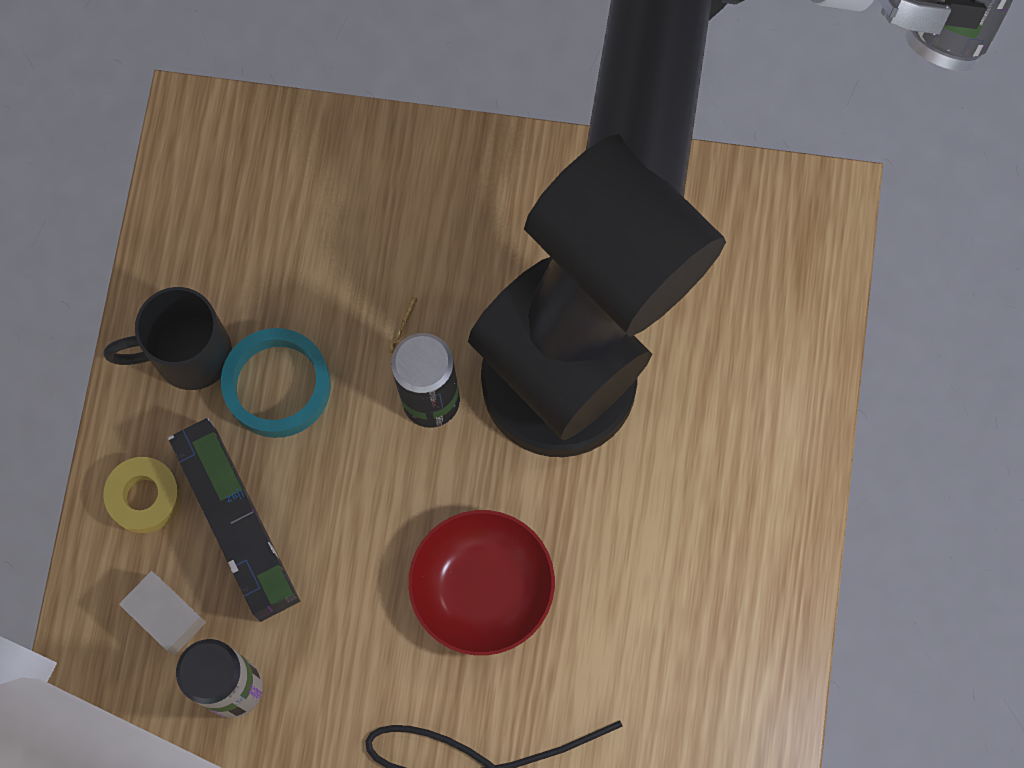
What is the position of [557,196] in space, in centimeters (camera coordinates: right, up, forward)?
(3.5, 14.4, 145.7)

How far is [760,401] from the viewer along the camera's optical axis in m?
1.739

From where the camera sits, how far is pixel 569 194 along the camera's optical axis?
1.454 meters

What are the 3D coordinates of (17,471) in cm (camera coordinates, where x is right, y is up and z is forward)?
(-70.6, -12.5, 271.2)

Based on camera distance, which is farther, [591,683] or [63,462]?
[63,462]

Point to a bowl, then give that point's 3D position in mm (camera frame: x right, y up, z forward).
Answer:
(481,582), at (-27, -177, 1697)

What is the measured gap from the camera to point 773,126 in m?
2.827

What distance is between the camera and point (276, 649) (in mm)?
1689

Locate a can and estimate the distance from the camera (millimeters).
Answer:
[219,678], 1549 millimeters

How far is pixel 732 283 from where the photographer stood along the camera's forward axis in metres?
1.769

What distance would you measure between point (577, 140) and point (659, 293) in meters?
0.395

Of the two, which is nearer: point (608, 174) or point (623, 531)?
point (608, 174)

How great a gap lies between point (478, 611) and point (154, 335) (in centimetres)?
39.1

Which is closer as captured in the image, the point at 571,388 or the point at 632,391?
the point at 571,388

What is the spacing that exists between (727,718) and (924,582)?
1054mm

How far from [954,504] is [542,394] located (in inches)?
48.99

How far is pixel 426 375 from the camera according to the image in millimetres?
1613

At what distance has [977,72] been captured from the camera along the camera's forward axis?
2844 millimetres

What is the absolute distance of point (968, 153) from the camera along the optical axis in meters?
2.810
